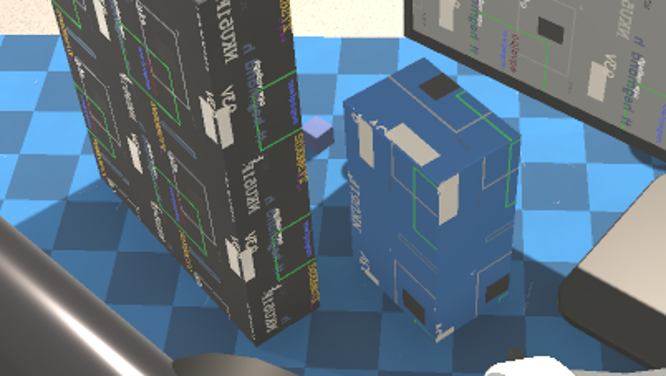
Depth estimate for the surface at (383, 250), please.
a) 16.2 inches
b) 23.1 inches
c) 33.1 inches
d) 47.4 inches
c
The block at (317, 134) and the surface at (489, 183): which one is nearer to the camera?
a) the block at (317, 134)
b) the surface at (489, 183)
b
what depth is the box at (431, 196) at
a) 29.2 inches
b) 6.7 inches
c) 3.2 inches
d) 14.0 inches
a
